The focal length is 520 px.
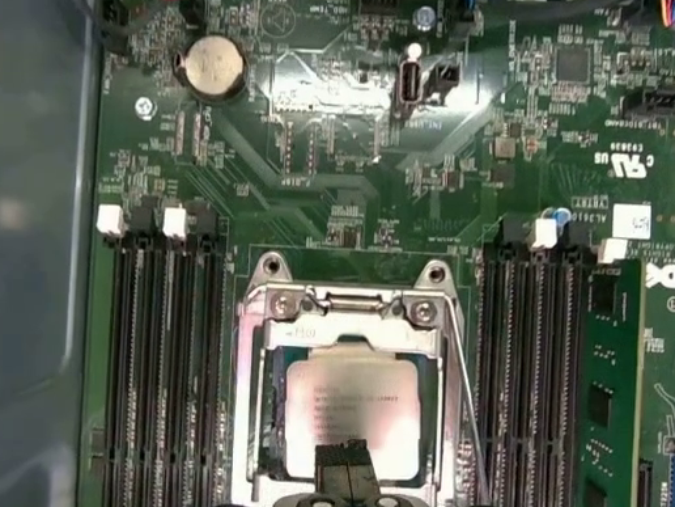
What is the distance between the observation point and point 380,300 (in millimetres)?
172

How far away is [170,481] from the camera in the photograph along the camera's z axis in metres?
0.171

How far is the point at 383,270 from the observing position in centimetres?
17.7

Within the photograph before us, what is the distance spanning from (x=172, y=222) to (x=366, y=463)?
9.0 cm

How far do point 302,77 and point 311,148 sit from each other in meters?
0.025

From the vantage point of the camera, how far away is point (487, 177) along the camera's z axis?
18.0 centimetres

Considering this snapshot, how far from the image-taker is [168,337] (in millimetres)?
172

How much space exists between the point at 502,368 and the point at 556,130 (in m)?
0.083

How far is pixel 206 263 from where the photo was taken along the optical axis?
0.172m

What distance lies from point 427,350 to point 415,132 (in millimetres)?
73

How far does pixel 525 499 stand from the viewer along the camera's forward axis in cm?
17.5

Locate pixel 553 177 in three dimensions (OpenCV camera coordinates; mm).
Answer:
(74, -26, 181)

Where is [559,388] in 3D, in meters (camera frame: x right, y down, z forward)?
(0.073, 0.045, 0.174)

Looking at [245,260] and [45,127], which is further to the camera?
[245,260]

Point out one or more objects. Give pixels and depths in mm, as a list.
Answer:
- cpu cover (336, 333): 169 mm

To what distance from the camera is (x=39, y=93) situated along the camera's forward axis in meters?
0.143

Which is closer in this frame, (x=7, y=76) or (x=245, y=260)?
(x=7, y=76)

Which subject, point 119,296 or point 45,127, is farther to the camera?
point 119,296
